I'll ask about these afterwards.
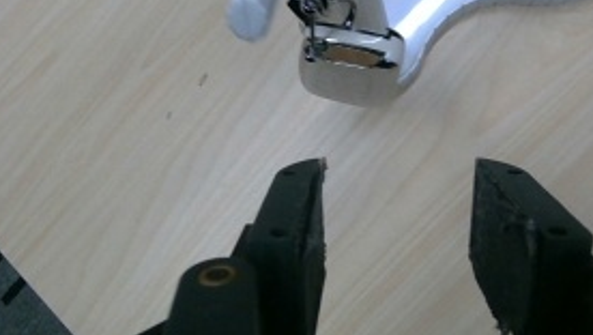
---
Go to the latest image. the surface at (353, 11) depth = 17 centimetres
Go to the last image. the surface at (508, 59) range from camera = 27 centimetres
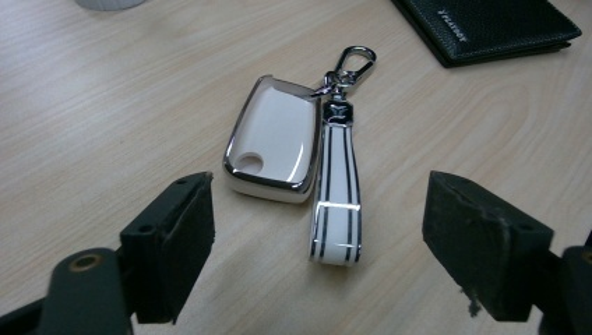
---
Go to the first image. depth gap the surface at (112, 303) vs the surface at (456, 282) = 6 centimetres
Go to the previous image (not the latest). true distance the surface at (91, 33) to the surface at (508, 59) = 28 centimetres
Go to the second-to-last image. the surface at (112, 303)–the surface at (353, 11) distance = 26 centimetres
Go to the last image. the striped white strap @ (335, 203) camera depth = 12 centimetres
